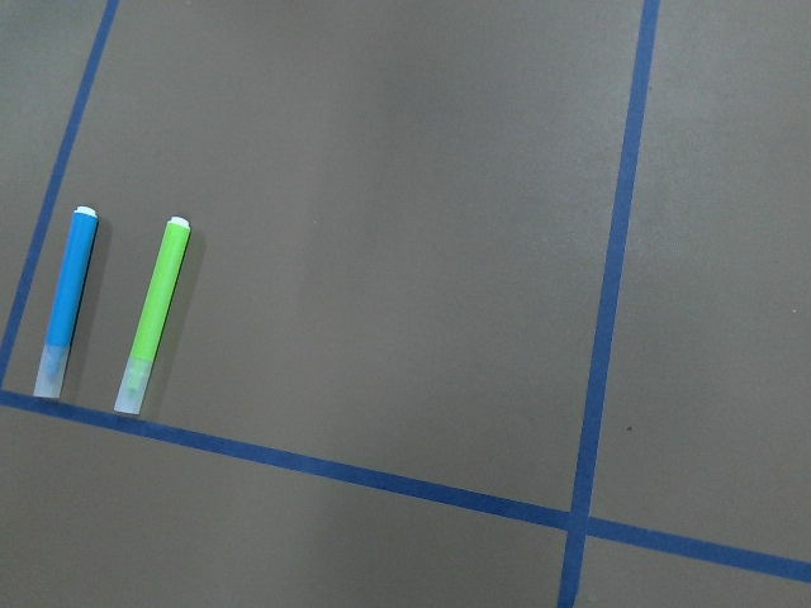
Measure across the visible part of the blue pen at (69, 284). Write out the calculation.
True span ≈ 13.2 cm
Edge pixels: (45, 396), (87, 207)
Apparent span = sqrt((87 - 45)^2 + (396 - 207)^2) = 194 px
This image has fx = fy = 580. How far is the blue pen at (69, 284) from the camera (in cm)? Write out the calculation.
Depth = focal length * true span / apparent span = 580 * 13.2 / 194 = 39.5 cm
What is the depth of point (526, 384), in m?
0.349
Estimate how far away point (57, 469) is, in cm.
38.4
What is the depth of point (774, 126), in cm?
35.8
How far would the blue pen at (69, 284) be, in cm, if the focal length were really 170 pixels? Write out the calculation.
Depth = focal length * true span / apparent span = 170 * 13.2 / 194 = 11.6 cm
